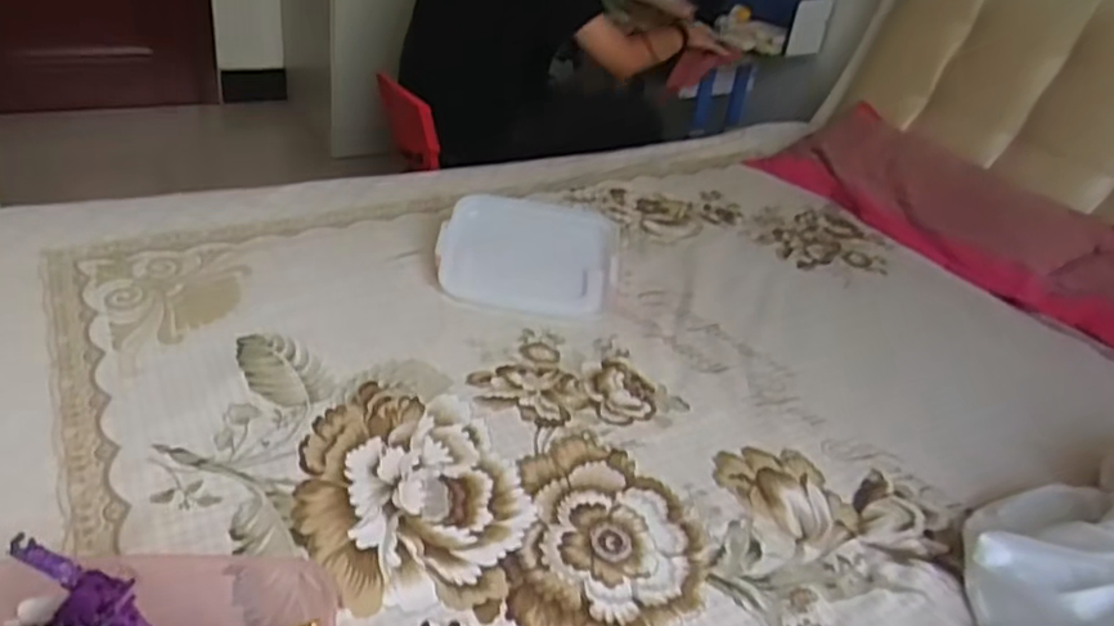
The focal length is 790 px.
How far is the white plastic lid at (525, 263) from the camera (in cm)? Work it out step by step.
Endpoints: (436, 241), (617, 270)
Real size ~ 29.3 cm
Apparent size = sqrt((617 - 436)**2 + (270 - 241)**2) = 183 px
Distance from the camera = focal length * real size / apparent size = 790 * 29.3 / 183 = 126.5 cm
